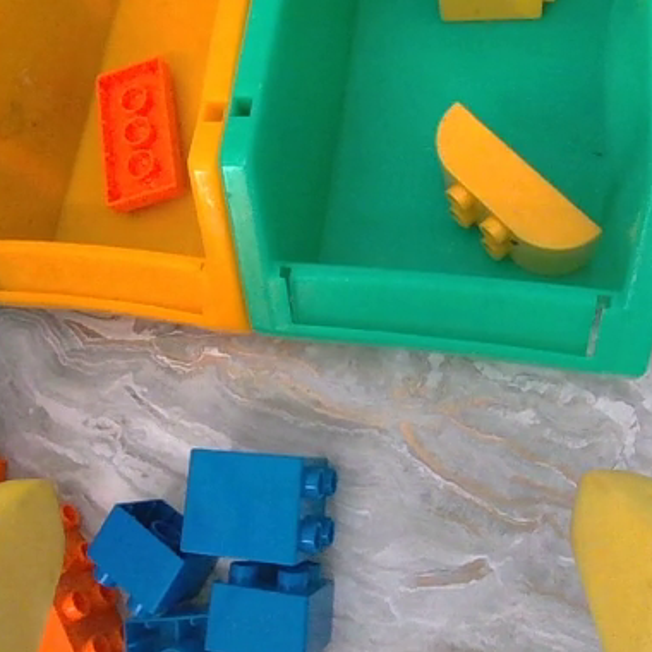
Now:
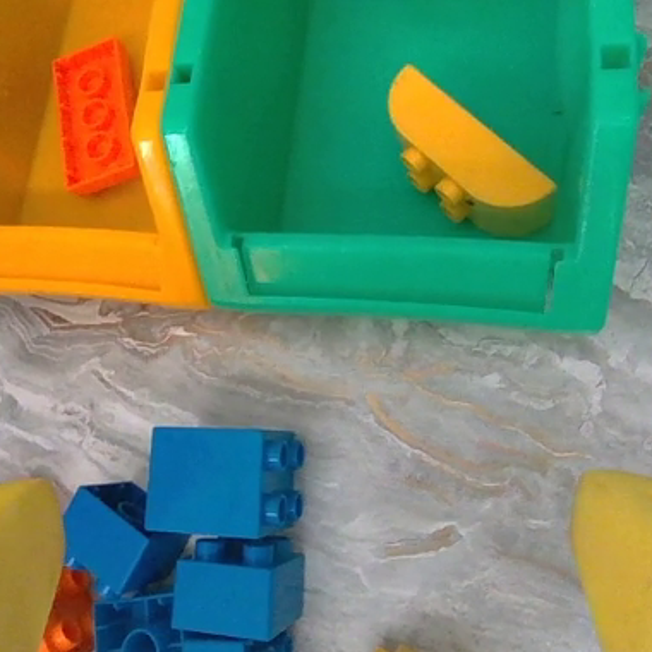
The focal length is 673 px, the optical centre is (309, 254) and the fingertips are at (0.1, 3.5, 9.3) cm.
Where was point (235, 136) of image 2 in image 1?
[286, 167]
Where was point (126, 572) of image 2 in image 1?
[160, 592]
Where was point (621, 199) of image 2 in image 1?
out of view
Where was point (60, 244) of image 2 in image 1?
[106, 263]
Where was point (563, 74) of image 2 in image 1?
[610, 120]
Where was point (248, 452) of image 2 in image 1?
[286, 478]
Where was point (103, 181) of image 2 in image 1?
[144, 198]
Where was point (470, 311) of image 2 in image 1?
[512, 350]
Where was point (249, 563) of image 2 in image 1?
[284, 589]
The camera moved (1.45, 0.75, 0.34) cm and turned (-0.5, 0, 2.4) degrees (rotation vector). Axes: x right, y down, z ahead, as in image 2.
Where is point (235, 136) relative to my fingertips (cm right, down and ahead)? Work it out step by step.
In image 1: (286, 167)
Lens distortion: small
Without the rotation = (286, 167) rotated by (0.5, 0, -2.4) degrees = (282, 162)
Shift in x = 282 - 235 = 47 px
Pixels from centre = 282 - 309 = -27 px
Depth = (focal length * move right - pixels from centre * move ahead) / shift = (673 * 1.45 - (-27) * 0.34) / 47 = (975.85 - (-9.18)) / 47 = 985.03 / 47 = 21.0 cm
Right of the camera = (x - centre x) * depth / focal length = (235 - 309) * 21.0 / 673 = -2.3 cm
Down from the camera = (y - centre y) * depth / focal length = (136 - 254) * 21.0 / 673 = -3.7 cm
From the fingertips = (right, down, depth) - fingertips = (-2.3, -3.7, 21.0) - (0.1, 3.5, 9.3) = (-2.4, -7.2, 11.7) cm
If I closed now, would that point be between the fingertips? no
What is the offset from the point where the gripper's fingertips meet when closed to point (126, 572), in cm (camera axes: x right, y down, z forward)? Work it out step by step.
In image 1: (160, 592)
Lens distortion: small
Without the rotation = (160, 592) rotated by (0.5, 0, -2.4) degrees = (175, 591)
Shift in x = 175 - 126 = 49 px
Pixels from centre = 175 - 309 = -134 px
Depth = (focal length * move right - pixels from centre * move ahead) / shift = (673 * 1.45 - (-134) * 0.34) / 49 = (975.85 - (-45.56)) / 49 = 1021.41 / 49 = 20.8 cm
Right of the camera = (x - centre x) * depth / focal length = (126 - 309) * 20.8 / 673 = -5.7 cm
Down from the camera = (y - centre y) * depth / focal length = (572 - 254) * 20.8 / 673 = 9.8 cm
From the fingertips = (right, down, depth) - fingertips = (-5.7, 9.8, 20.8) - (0.1, 3.5, 9.3) = (-5.8, 6.3, 11.5) cm
If I closed now, would that point be between the fingertips? no
